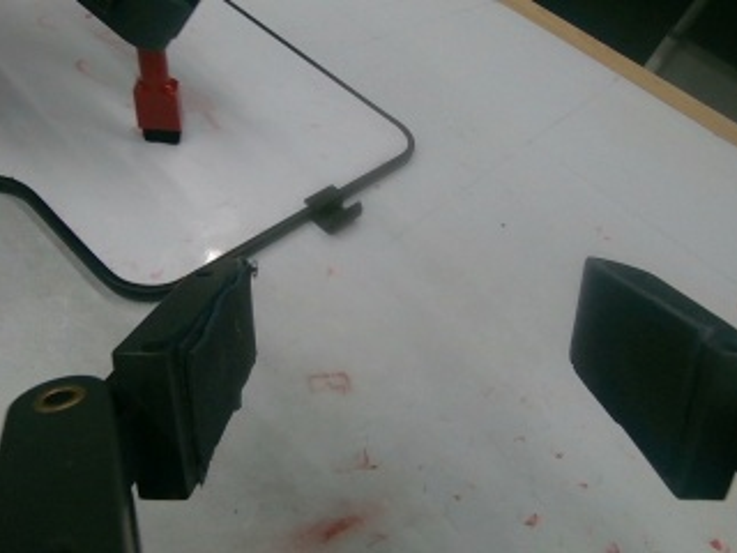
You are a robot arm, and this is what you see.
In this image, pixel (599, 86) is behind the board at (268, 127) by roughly 0.122m.
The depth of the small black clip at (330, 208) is 0.208m.
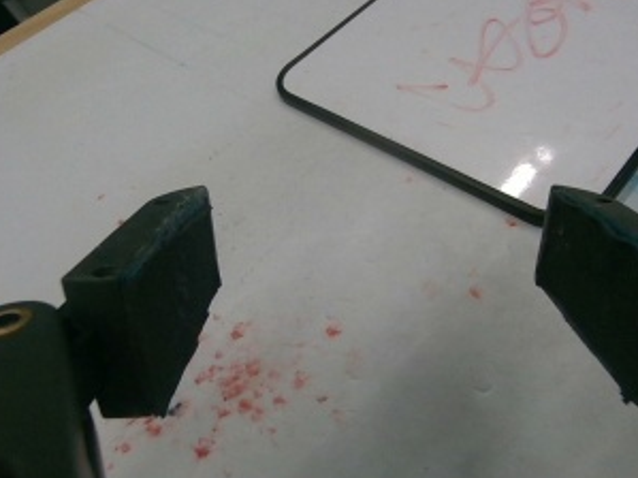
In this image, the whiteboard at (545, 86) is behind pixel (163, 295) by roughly 0.092m.
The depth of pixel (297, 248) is 0.170m.
